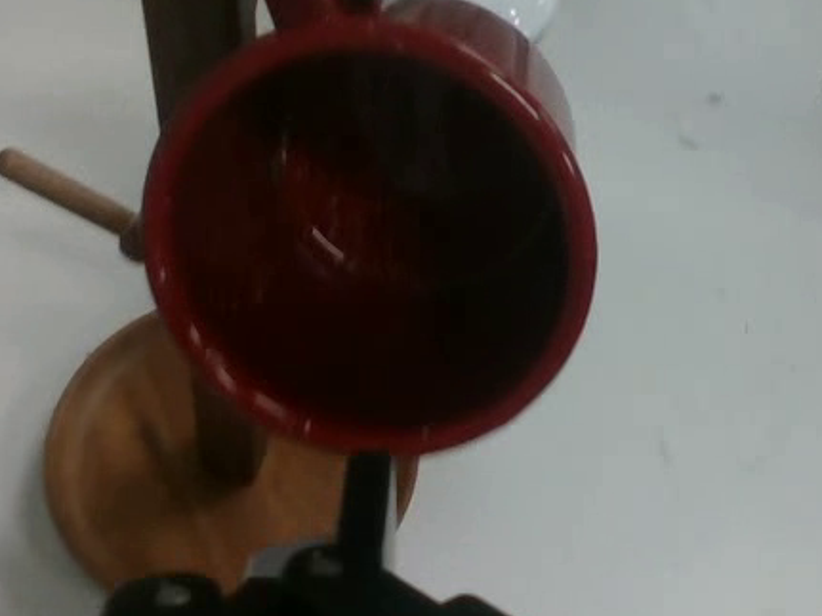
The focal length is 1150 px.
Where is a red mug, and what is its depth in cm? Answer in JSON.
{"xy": [370, 252], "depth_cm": 31.7}
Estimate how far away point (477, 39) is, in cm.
24.2
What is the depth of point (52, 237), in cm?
54.5
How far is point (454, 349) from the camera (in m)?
0.295
